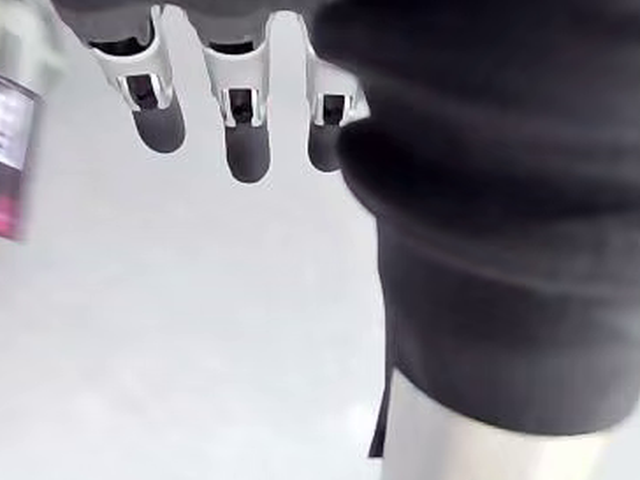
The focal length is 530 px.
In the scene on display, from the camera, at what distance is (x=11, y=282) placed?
2.182 feet

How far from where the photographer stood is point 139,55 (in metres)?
0.136

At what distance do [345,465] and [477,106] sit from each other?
2.284ft

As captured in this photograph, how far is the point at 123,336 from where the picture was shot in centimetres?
68.0

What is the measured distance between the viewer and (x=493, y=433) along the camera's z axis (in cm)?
10.9

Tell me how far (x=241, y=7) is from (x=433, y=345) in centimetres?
7.1

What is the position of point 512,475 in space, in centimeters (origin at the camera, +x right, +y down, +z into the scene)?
(4.0, 4.9, 11.2)

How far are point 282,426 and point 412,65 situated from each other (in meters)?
0.678

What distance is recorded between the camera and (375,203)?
0.076 m

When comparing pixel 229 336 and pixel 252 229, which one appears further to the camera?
pixel 252 229

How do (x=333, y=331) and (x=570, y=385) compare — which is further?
(x=333, y=331)

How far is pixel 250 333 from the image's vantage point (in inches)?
29.75

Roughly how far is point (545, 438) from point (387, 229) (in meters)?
0.054

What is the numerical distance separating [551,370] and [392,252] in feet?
0.116

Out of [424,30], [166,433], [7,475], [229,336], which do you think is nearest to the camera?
[424,30]

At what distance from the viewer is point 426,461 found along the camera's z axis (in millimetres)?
120

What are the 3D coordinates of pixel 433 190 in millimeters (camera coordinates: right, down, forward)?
(15, -7, 72)

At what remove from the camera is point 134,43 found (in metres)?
0.129

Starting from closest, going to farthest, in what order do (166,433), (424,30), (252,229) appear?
1. (424,30)
2. (166,433)
3. (252,229)

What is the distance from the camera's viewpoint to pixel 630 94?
2.39 inches

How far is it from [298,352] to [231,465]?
0.612ft

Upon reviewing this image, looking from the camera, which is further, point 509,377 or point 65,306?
point 65,306

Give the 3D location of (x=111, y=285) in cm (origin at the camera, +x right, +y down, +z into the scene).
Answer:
(-28.2, 6.2, 71.8)
